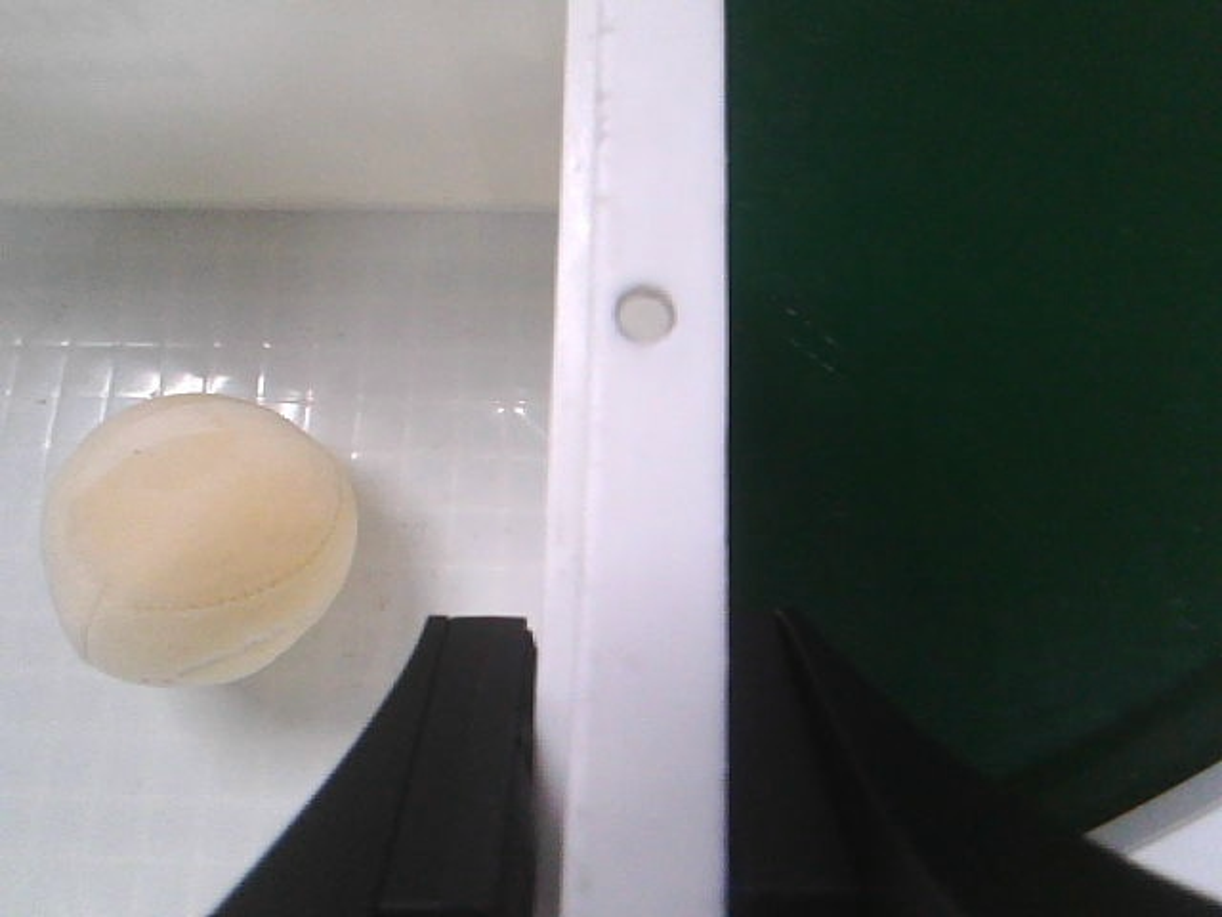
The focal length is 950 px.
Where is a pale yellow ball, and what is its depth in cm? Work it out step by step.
Pixel: (201, 541)
Endpoints: (200, 394), (200, 684)
Size in pixels = 684 - 394 = 290 px
Physical size ≈ 8.2 cm
Depth = focal length · physical size / size in pixels = 950 · 8.2 / 290 = 26.9 cm
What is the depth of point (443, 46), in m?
0.26
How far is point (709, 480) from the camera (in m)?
0.10
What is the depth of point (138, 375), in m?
0.33
